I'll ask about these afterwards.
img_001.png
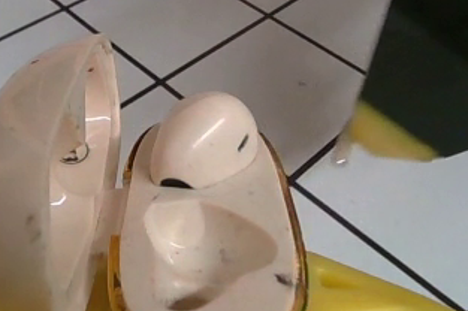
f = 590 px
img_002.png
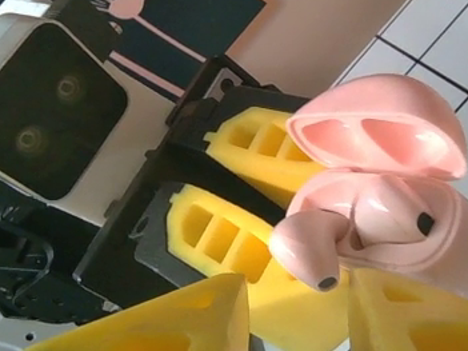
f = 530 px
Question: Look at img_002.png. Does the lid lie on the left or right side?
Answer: Right.

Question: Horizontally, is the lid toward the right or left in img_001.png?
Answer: Left.

